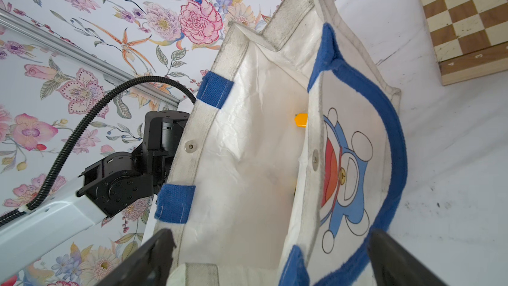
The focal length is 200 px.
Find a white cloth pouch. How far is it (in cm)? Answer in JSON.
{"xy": [277, 194], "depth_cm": 32.7}
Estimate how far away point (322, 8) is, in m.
0.195
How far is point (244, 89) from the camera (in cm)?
27.5
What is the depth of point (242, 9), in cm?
58.0
